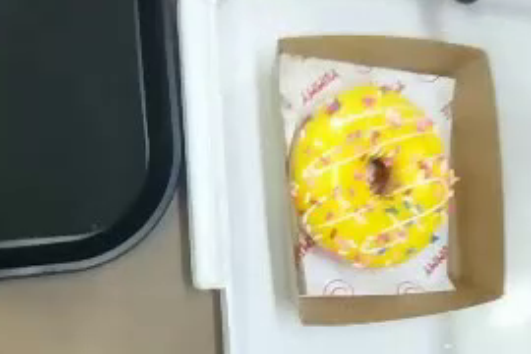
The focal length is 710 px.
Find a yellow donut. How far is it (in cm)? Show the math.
Pixel: (370, 174)
Endpoints: (345, 93), (395, 264)
Size in pixels = sqrt((395 - 345)**2 + (264 - 93)**2) = 178 px
Real size ~ 9.0 cm
Distance from the camera = focal length * real size / size in pixels = 710 * 9.0 / 178 = 35.9 cm
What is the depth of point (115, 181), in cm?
34.4
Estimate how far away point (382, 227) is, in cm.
34.4
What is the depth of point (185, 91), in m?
0.329
